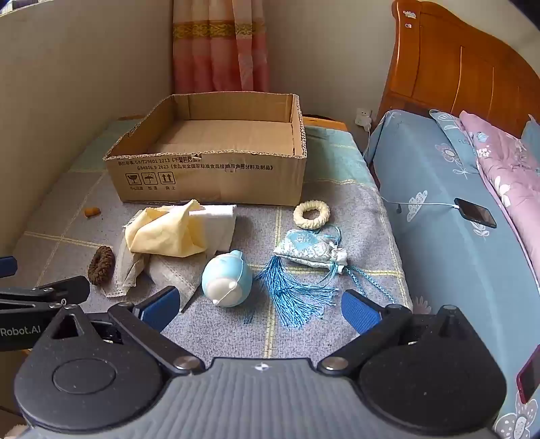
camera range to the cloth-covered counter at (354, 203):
33 centimeters
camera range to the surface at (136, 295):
23 centimeters
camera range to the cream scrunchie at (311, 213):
32 centimeters
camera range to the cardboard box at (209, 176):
28 centimeters
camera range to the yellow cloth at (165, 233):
22 centimeters
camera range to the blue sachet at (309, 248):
25 centimeters
